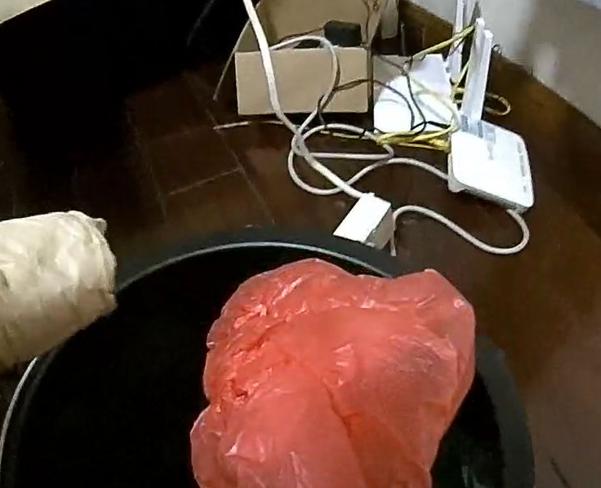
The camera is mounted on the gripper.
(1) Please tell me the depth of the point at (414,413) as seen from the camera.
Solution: Approx. 8.3 cm.
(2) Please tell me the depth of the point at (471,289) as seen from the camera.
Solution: Approx. 52.1 cm.
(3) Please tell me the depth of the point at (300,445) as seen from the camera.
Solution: Approx. 8.3 cm.
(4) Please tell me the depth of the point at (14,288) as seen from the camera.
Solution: Approx. 11.7 cm.
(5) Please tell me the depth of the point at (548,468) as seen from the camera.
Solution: Approx. 38.2 cm.
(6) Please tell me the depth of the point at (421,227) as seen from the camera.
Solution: Approx. 58.5 cm.
